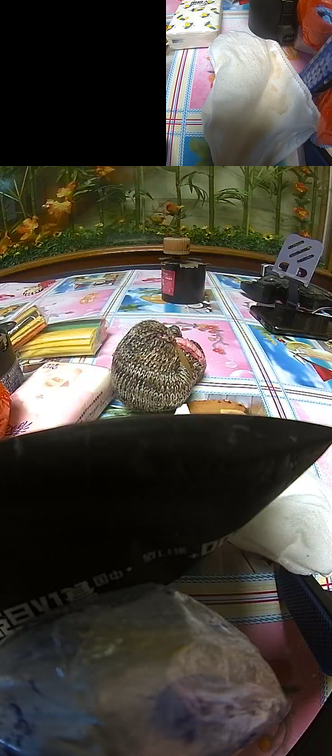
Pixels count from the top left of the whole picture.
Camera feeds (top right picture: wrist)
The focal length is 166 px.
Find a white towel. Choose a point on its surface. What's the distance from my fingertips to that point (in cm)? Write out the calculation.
Where the fingertips would meet: at (236, 136), depth: about 13.1 cm
White towel: at (253, 101), depth: about 10.9 cm
Ahead = object depth - fingertip depth = 10.9 - 13.1 = -2.2 cm
Right of the fingertips: about 1.2 cm
Down from the fingertips: about -3.0 cm
Total distance = sqrt(ahead^2 + right^2 + down^2) = sqrt((-2.2)^2 + 1.2^2 + (-3.0)^2) = 3.9 cm
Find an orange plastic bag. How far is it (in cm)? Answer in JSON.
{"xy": [317, 17], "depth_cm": 10.2}
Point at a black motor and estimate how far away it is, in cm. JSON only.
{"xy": [272, 6], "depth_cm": 13.2}
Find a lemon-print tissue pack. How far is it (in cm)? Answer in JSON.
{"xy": [194, 22], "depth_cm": 14.8}
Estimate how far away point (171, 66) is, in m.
0.15
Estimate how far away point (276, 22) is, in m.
0.15
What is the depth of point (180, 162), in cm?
10.6
